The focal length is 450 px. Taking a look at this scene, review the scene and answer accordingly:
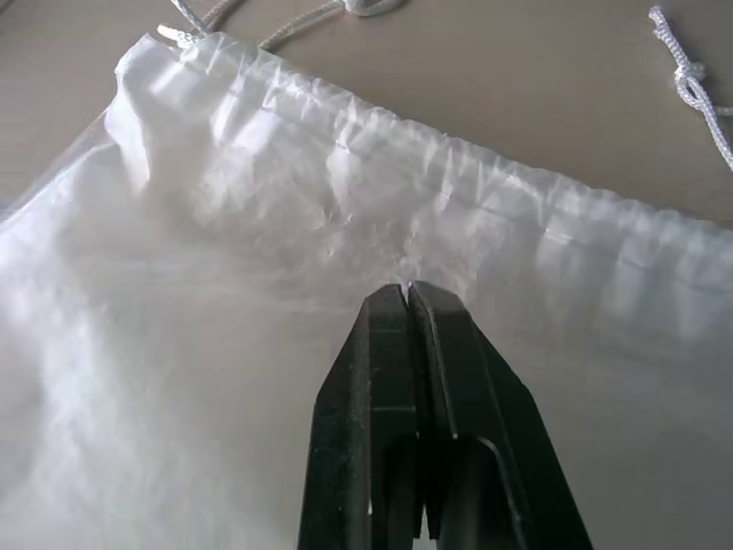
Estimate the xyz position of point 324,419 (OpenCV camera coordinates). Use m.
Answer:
(-0.006, 0.020, 0.062)

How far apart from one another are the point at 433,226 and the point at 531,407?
0.223ft

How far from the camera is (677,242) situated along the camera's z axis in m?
0.113

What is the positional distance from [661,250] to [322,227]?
89mm

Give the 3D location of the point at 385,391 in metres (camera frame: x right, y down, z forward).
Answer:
(0.003, 0.016, 0.062)

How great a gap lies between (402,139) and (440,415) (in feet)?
0.301

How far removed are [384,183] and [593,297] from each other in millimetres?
62

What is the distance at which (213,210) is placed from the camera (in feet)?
0.452

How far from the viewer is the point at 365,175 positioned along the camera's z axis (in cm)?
13.0

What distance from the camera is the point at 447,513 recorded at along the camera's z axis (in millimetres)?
63

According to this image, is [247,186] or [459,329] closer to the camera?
[459,329]

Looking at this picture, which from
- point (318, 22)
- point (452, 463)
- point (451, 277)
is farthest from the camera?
point (318, 22)

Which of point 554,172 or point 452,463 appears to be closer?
point 452,463

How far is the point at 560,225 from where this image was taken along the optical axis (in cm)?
11.7

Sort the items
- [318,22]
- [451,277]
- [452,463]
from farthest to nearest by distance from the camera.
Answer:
[318,22]
[451,277]
[452,463]

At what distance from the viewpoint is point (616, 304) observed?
0.110 metres

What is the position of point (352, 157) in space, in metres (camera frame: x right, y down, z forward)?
(-0.004, -0.035, 0.132)

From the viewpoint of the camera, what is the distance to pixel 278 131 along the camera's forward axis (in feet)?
0.465

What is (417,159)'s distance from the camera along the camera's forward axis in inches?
5.08

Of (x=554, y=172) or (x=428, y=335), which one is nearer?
(x=428, y=335)

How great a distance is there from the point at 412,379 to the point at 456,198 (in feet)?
0.234

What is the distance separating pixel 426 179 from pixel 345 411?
0.082m

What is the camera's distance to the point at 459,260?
118 millimetres
